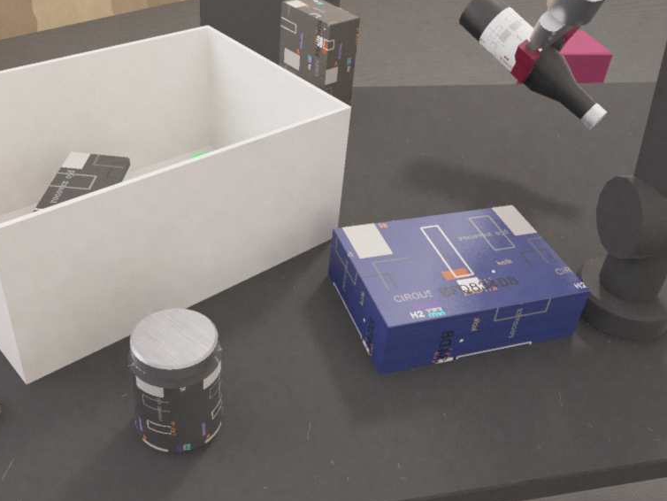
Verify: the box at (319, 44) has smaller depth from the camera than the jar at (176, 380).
no
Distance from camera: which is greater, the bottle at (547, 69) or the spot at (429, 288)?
the bottle at (547, 69)
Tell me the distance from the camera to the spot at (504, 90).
125.3 centimeters
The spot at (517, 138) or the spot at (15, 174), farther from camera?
the spot at (517, 138)
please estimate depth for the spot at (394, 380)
70.4 centimeters
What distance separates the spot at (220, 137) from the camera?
98.5 centimeters
